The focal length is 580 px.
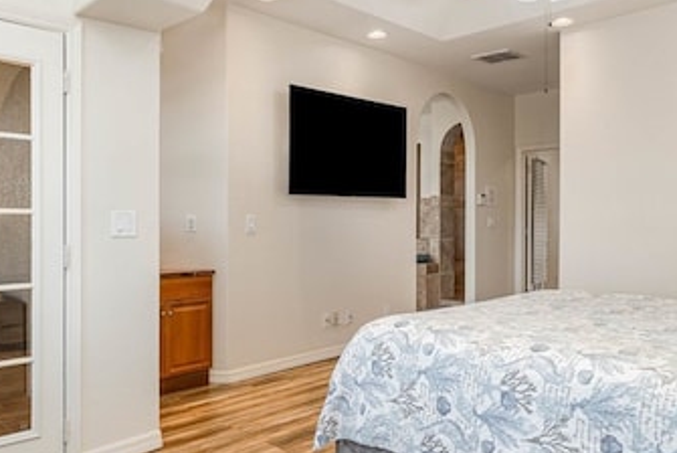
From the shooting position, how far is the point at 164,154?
14.2 feet

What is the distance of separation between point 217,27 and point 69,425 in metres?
2.75

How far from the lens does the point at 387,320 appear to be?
8.11ft

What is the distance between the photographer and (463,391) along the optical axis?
2.11 meters

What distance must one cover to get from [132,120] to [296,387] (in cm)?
215

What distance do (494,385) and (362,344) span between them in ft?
1.89

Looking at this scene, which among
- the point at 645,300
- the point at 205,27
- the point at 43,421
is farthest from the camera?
the point at 205,27

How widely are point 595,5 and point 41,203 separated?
12.1ft

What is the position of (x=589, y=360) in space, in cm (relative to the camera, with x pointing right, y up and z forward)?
(80, -43, 194)

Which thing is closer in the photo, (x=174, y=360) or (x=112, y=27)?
(x=112, y=27)

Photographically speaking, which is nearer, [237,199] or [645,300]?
[645,300]

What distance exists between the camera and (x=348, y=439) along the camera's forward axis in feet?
8.02

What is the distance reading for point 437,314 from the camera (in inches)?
105

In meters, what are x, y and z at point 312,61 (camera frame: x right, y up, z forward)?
(-0.22, 1.30, 4.55)

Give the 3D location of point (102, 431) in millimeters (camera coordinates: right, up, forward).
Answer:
(-1125, -970, 2658)

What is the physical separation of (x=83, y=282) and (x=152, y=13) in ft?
4.20

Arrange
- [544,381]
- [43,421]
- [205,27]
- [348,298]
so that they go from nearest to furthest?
[544,381], [43,421], [205,27], [348,298]

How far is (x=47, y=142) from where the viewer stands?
2.48m

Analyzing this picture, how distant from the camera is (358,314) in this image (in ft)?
16.4

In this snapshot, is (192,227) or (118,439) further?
(192,227)

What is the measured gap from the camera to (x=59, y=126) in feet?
8.22

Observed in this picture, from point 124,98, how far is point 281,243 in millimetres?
1941

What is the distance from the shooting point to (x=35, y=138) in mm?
2451
